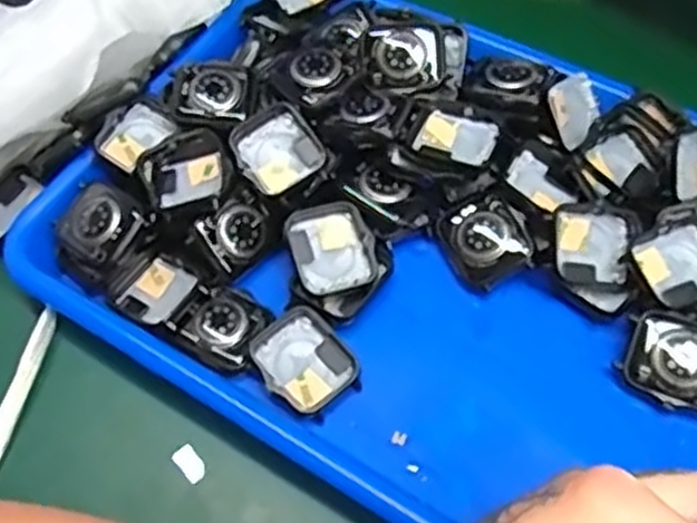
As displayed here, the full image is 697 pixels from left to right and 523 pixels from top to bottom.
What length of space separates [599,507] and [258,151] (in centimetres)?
23.4

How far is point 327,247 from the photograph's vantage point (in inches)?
15.39

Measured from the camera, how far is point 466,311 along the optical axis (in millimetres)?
387

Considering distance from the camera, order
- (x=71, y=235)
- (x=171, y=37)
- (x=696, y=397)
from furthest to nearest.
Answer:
(x=171, y=37) > (x=71, y=235) > (x=696, y=397)

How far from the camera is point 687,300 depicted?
0.371m

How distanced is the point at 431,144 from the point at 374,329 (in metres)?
0.095

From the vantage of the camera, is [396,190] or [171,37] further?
[171,37]

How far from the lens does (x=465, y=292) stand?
0.390 meters

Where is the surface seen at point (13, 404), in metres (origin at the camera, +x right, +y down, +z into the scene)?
(-0.148, 0.063, 0.356)

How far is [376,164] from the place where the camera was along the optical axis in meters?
0.399

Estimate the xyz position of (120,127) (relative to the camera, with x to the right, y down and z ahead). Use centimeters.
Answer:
(-11.5, -6.8, 41.2)

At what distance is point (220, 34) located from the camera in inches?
17.75

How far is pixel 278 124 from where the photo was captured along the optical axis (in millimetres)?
397

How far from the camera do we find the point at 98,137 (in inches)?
15.89

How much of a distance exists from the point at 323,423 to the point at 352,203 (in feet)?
0.341

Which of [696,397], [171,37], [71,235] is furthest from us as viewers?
[171,37]

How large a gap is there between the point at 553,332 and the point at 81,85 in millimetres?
252

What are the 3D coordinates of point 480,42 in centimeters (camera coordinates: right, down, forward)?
(6.7, -11.2, 42.8)

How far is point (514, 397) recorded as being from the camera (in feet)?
1.202

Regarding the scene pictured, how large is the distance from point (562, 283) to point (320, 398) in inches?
4.81

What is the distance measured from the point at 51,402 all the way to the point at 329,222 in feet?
0.501

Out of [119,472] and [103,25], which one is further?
[103,25]
